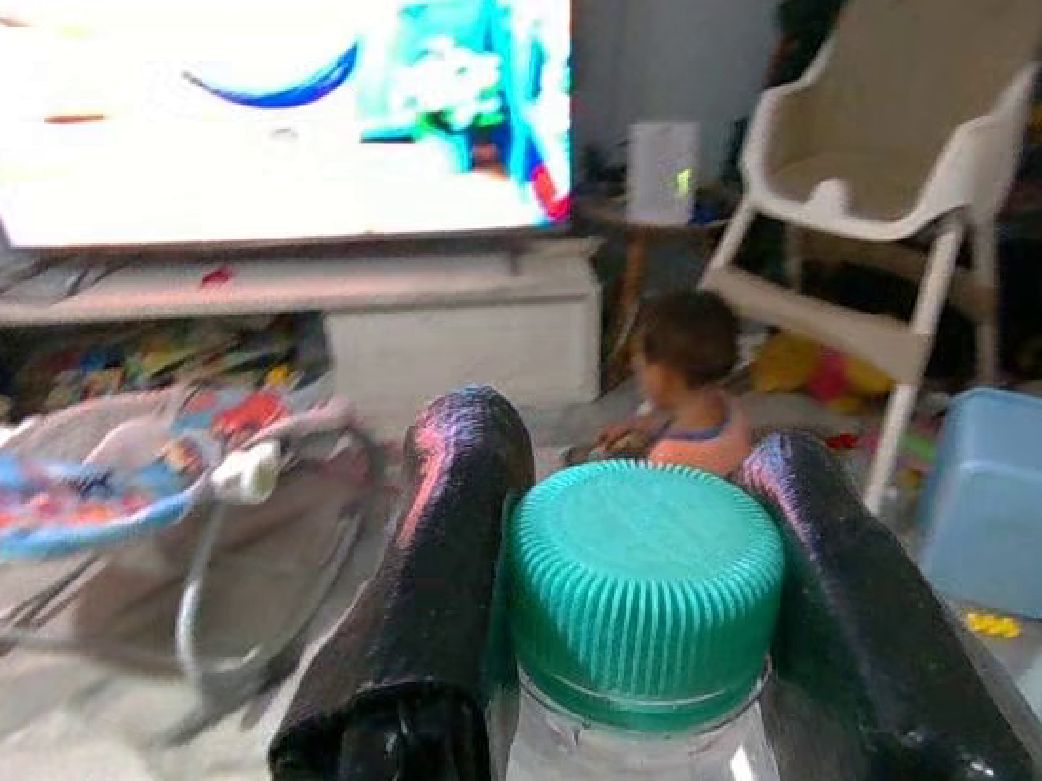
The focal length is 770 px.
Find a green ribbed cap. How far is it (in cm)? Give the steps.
Location: (649, 569)
Opposite edges: (510, 581), (776, 613)
Apparent span = sqrt((776 - 510)^2 + (613 - 581)^2) = 268 px
Physical span ≈ 2.6 cm
Distance = focal length * physical span / apparent span = 770 * 2.6 / 268 = 7.5 cm
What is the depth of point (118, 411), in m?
1.204
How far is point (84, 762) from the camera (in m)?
0.961
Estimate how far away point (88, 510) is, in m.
1.033
